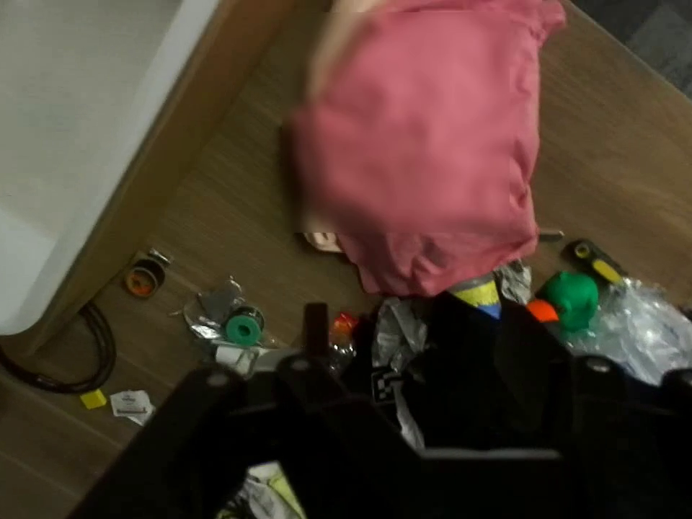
> How far does the pink cloth at column 424, row 129 lie from the point of view of this shot?
591 mm
> I'd like the distance from the camera to the surface at column 386, row 238.
623 mm
> Measure how far the surface at column 605, row 442 and the pink cloth at column 424, row 129 are from each other.
530 mm
> How far is the surface at column 559, row 213 to the surface at column 386, row 238?
226 mm
> Could you estimate how far the surface at column 605, row 442 is from the camera?
92 mm
> Give me the range from the camera to the surface at column 17, row 191.
415 mm
> The surface at column 617, row 214: more than 1600 mm from the lens or not?
no
> Is it more than 400 mm from the camera to the surface at column 626, row 233?
yes
